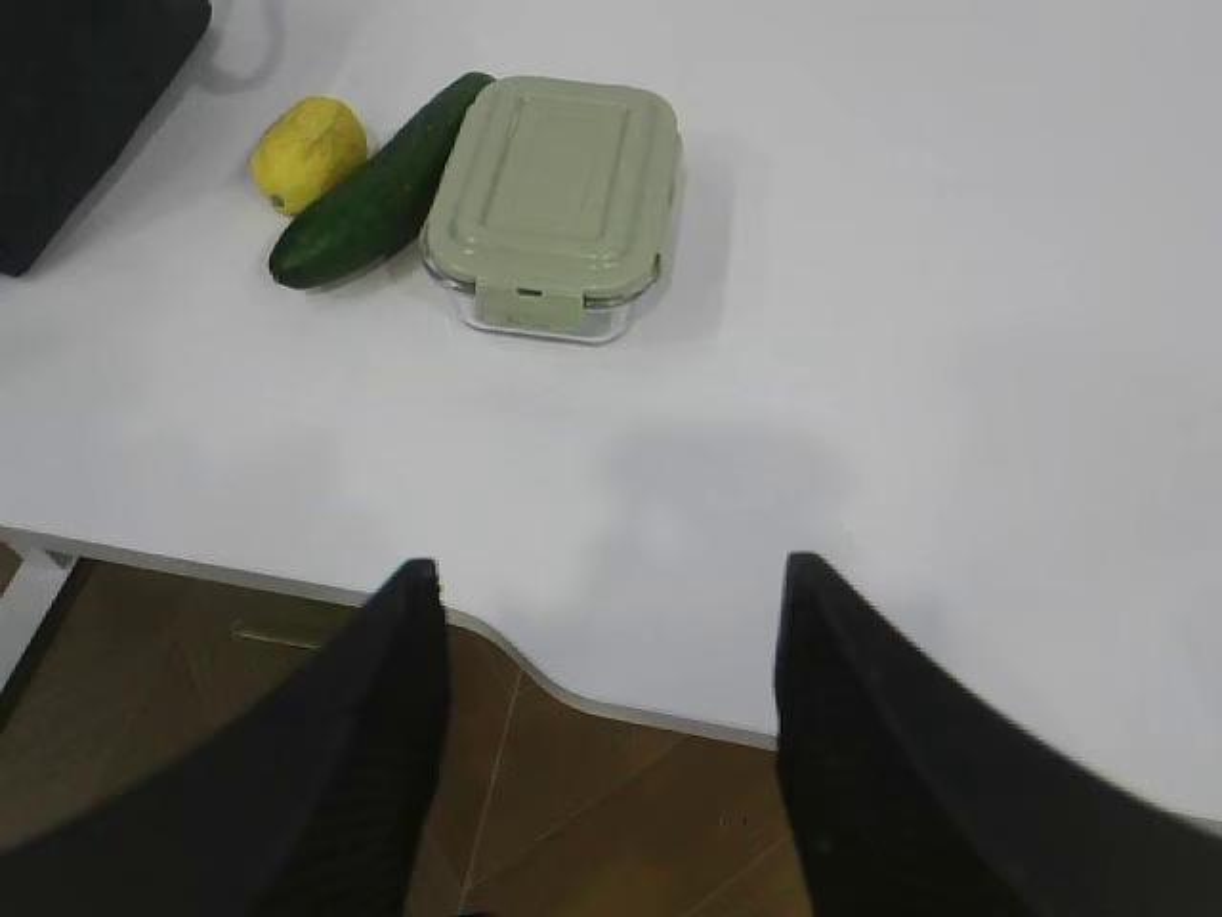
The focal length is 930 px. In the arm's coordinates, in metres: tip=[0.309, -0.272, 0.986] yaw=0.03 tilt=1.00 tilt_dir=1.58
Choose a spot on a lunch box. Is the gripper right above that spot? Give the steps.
Lunch box: pixel (554, 199)
Where the gripper would land: (577, 872)
Error right in the picture: about -0.011 m
Error up in the picture: about 0.262 m
Picture right, in the arm's axes = (cos(yaw), sin(yaw)) = (cos(0.03), sin(0.03)) = (1.000, 0.030)
Picture up, in the arm's axes = (-sin(yaw), cos(yaw)) = (-0.030, 1.000)
Move = error right * picture right + error up * picture up = -0.011 * (1.000, 0.030) + 0.262 * (-0.030, 1.000) = (-0.019, 0.262) m
Target = tip + move = (0.309, -0.272) + (-0.019, 0.262) = (0.290, -0.010) m
Distance to move = sqrt((-0.019)^2 + 0.262^2) = 0.263 m
Lined up (within 0.02 m)? 0.263 >= 0.02, so no
